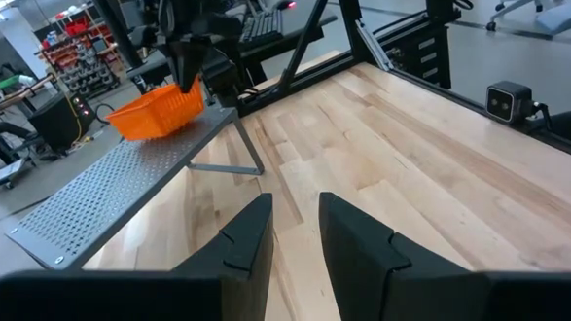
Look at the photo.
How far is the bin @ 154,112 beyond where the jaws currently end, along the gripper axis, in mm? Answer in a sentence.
Only counting the approach direction, the bin @ 154,112 is forward of the fingertip plane by 337 millimetres.
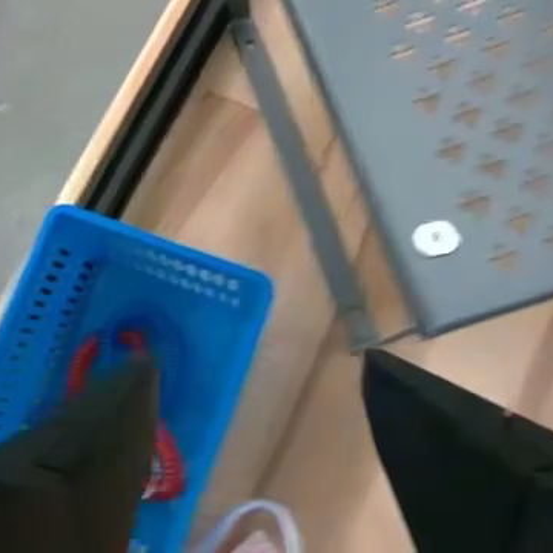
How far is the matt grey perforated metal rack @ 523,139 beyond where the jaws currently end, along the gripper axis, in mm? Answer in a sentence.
Only counting the approach direction, the matt grey perforated metal rack @ 523,139 is forward of the fingertip plane by 34 millimetres.
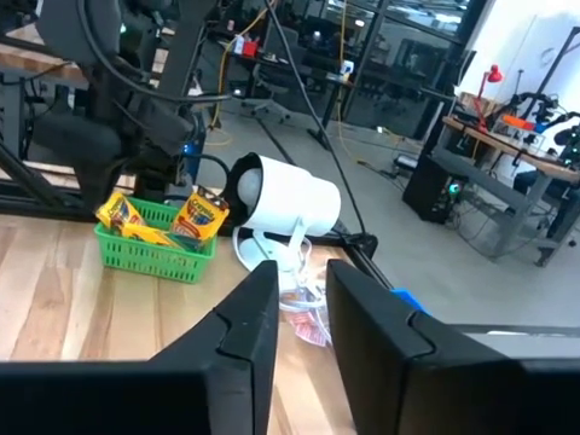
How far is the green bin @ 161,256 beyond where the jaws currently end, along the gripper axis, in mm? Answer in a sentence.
Only counting the approach direction, the green bin @ 161,256 is forward of the fingertip plane by 364 millimetres.
